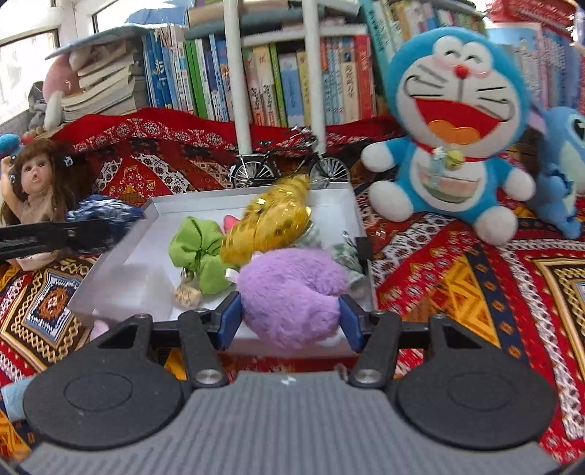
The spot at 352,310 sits 11cm from the camera.
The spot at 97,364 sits 5cm from the camera.
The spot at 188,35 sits 31cm from the camera.
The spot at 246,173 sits 38cm from the camera.
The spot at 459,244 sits 27cm from the camera.
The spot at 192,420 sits 4cm from the camera.
